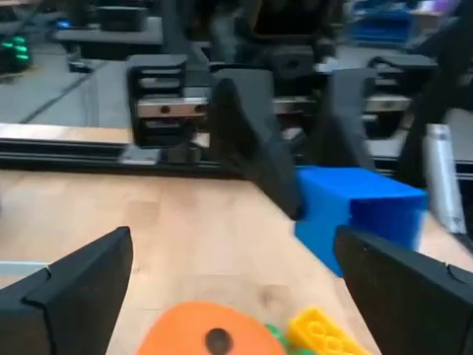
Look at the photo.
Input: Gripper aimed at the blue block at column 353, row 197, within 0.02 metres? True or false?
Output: false
